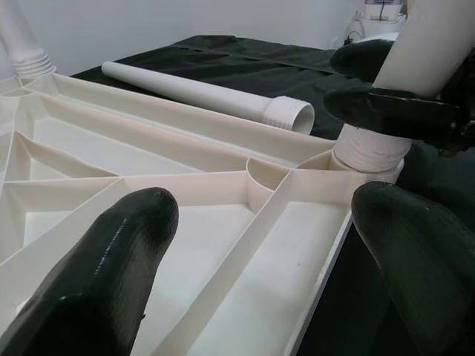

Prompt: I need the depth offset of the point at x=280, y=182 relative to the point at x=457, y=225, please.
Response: The point at x=280, y=182 sits 15.5 centimeters further back.

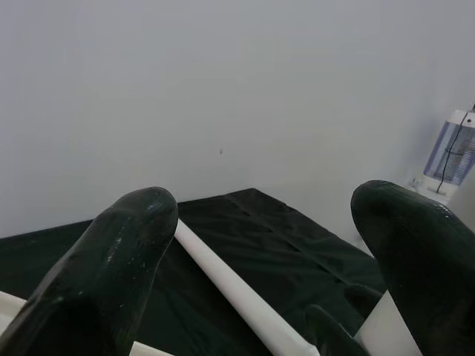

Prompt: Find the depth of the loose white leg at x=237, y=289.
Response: Close to 37.5 centimeters.

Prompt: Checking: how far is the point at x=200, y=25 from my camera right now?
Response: It's 48.3 centimeters away.

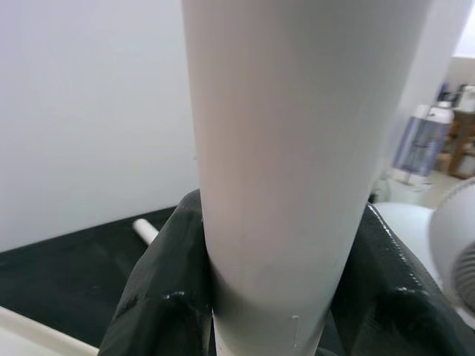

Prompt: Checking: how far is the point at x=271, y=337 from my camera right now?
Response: Estimated at 6.7 centimeters.

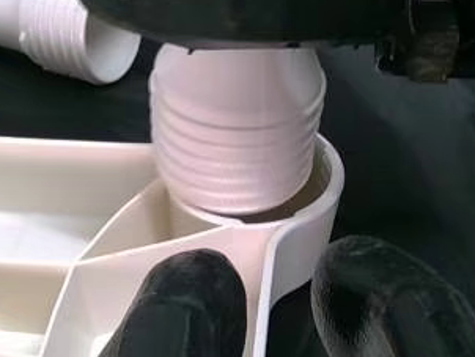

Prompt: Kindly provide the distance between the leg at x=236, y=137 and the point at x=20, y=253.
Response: It comes to 8.2 centimeters.

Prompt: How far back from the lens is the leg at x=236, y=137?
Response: The depth is 15.7 centimeters.

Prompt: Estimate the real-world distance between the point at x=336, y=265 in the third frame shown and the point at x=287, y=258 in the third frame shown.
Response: Just about 1.2 centimeters.

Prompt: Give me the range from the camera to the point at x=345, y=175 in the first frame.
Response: It's about 20.5 centimeters away.

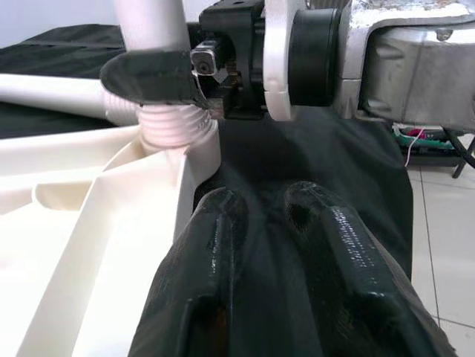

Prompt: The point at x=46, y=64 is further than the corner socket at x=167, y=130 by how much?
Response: 24.7 centimeters farther.

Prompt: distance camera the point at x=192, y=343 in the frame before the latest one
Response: Maybe 7.0 centimeters.

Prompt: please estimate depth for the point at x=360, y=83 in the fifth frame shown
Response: It's roughly 12.2 centimeters from the lens.

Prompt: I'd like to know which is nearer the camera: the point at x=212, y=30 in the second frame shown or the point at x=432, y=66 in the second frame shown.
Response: The point at x=212, y=30 in the second frame shown.

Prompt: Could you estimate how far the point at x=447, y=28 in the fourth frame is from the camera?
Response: Maybe 11.9 centimeters.

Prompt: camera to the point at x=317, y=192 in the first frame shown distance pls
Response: Roughly 21.3 centimeters.

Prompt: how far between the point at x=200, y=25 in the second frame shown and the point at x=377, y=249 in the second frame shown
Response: Estimated: 49.2 centimeters.

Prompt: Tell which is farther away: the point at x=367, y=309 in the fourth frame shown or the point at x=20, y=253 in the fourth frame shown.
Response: The point at x=20, y=253 in the fourth frame shown is deeper.

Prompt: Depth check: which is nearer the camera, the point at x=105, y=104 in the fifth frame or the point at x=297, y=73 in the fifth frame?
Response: The point at x=297, y=73 in the fifth frame, I think.

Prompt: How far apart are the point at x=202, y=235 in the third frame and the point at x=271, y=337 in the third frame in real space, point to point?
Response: It's about 2.8 centimeters.

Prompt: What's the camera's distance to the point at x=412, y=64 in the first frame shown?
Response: Approximately 15.8 centimeters.

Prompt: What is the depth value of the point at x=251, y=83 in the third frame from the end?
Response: Around 5.1 centimeters.

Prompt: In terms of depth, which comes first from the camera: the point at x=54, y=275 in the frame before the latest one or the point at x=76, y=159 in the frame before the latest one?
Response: I'd say the point at x=54, y=275 in the frame before the latest one.

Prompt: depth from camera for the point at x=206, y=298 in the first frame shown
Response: Depth: 14.9 centimeters.

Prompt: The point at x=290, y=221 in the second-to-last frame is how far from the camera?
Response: The depth is 16.7 centimeters.

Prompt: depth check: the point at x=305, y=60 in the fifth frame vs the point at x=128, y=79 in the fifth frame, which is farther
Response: The point at x=128, y=79 in the fifth frame is further away.

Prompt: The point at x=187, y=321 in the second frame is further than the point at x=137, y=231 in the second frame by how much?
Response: The point at x=187, y=321 in the second frame sits 28.5 centimeters further back.

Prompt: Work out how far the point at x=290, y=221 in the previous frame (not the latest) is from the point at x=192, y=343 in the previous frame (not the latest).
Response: Approximately 10.0 centimeters.

